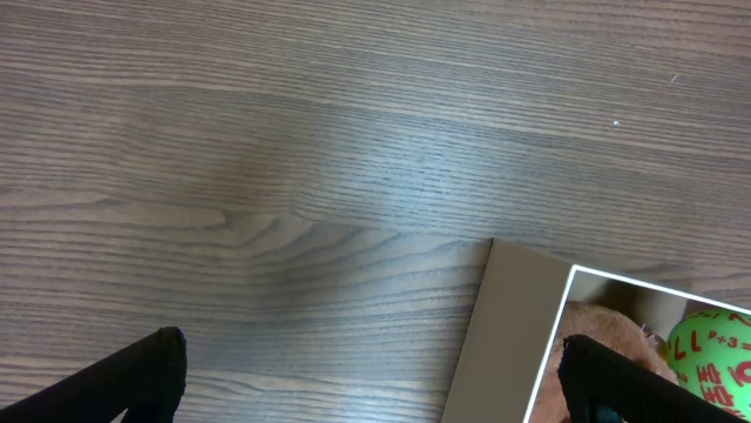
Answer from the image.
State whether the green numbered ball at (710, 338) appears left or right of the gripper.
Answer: Confirmed: right.
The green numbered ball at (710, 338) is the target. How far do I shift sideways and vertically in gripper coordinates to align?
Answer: You'd move 0.20 m right and 0.10 m down.
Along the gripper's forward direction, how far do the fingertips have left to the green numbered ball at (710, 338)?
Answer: 0.10 m in the pointing direction.
